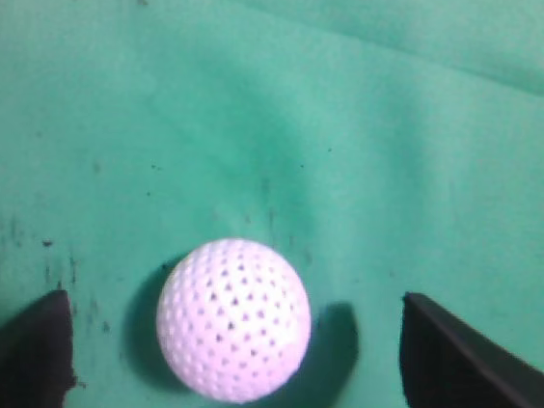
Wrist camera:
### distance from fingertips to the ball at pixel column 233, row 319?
10 millimeters.

